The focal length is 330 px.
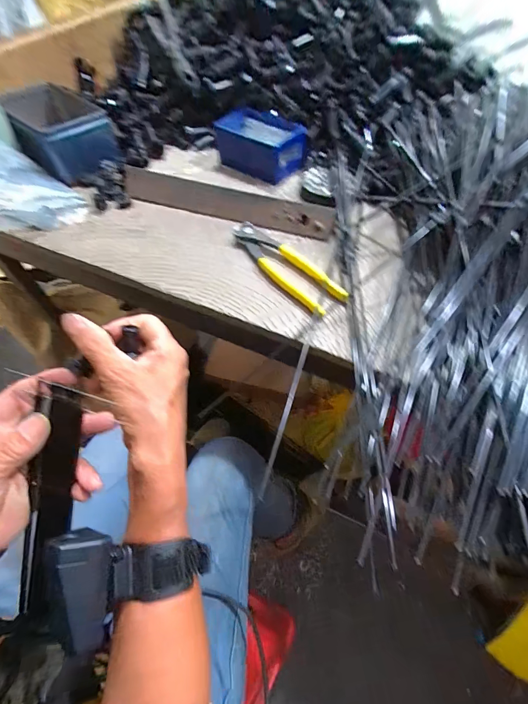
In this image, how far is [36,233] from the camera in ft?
1.554

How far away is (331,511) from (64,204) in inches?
31.53

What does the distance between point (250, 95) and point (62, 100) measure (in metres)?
0.282

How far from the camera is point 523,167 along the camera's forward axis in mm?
353

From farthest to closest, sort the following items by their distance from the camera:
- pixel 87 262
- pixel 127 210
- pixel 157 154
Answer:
pixel 157 154 > pixel 127 210 > pixel 87 262

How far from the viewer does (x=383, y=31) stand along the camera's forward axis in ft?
1.961

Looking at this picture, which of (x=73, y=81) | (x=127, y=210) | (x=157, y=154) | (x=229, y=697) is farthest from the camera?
(x=73, y=81)

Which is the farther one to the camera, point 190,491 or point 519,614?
point 519,614

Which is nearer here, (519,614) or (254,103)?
(254,103)

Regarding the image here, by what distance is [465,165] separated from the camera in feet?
1.292

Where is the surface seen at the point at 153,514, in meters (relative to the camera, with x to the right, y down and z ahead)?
(-0.077, 0.119, 0.224)

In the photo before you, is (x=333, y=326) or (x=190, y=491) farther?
(x=190, y=491)

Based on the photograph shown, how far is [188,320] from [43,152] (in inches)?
11.93

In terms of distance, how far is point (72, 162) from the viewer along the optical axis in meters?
0.523

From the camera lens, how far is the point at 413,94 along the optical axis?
580mm

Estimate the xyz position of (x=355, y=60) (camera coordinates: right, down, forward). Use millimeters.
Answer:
(145, -421, 580)

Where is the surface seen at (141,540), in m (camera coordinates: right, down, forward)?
(-0.085, 0.137, 0.222)

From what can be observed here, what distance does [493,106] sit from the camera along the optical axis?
0.455m

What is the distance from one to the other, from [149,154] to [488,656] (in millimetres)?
1307

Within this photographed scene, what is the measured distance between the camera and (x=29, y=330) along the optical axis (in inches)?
26.92

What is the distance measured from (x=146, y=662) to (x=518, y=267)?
404 millimetres

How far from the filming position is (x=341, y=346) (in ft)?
1.104

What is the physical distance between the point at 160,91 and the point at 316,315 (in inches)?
19.49
